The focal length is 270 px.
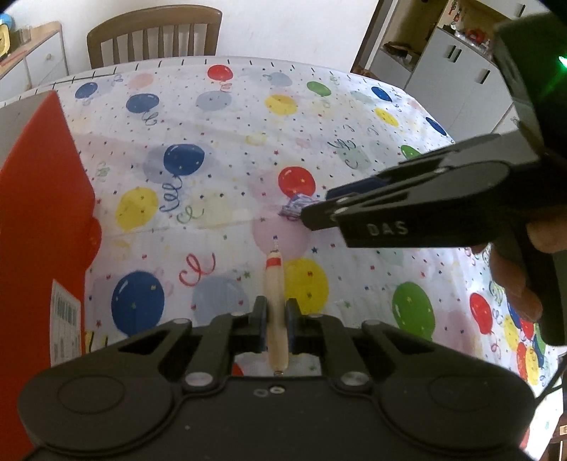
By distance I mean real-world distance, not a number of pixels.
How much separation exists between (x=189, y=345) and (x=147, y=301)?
84 millimetres

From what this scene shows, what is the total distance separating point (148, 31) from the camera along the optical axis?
1.859ft

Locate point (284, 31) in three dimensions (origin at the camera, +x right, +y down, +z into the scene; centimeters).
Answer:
(2.2, -83.3, 80.3)

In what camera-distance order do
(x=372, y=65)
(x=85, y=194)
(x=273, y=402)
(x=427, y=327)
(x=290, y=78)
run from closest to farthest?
(x=273, y=402) < (x=85, y=194) < (x=427, y=327) < (x=290, y=78) < (x=372, y=65)

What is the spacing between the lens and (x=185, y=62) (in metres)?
0.328

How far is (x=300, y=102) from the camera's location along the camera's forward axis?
0.316 meters

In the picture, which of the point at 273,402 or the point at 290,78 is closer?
the point at 273,402

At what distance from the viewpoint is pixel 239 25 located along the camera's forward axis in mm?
741

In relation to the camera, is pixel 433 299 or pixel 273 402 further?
pixel 433 299

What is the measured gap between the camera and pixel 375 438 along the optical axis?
40 millimetres

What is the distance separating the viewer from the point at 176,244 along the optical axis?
0.177m

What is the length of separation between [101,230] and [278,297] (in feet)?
0.473

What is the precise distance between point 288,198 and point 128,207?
0.435ft

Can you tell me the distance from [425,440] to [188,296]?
5.99 inches

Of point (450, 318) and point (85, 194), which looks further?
point (450, 318)

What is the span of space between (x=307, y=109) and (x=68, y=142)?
27.6cm

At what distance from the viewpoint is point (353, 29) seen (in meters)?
0.828

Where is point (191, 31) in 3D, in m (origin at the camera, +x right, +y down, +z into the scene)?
(-0.287, -0.693, 0.628)

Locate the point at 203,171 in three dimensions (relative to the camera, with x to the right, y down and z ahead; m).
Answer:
(-0.065, -0.061, 0.218)

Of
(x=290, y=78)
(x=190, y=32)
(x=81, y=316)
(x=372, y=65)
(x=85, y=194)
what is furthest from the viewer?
(x=372, y=65)

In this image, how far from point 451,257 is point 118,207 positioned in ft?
1.022

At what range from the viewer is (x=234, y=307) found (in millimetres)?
163

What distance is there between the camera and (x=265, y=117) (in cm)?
27.9
